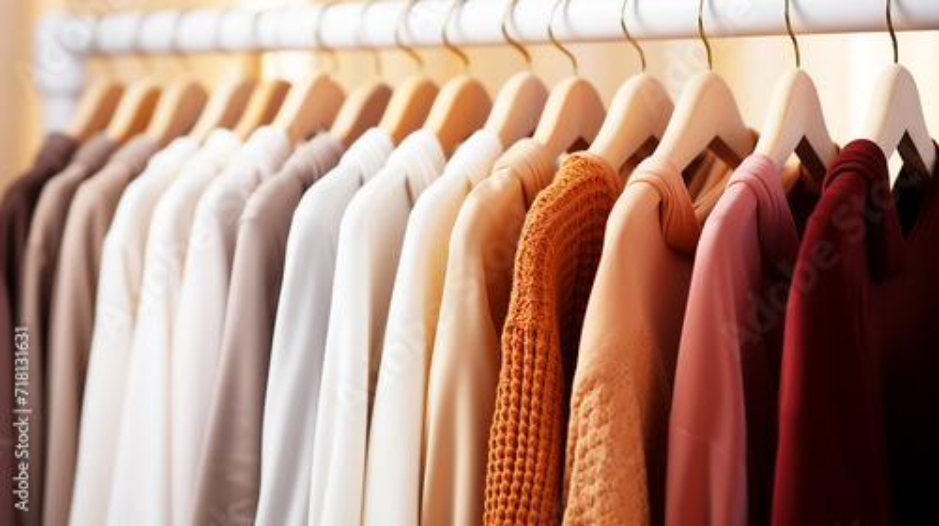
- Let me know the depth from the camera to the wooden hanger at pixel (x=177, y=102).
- 195.1 centimeters or so.
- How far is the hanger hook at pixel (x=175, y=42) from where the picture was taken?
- It's about 198.1 centimeters away.
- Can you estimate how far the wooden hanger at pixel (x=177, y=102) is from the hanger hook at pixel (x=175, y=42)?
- 8.7 centimeters
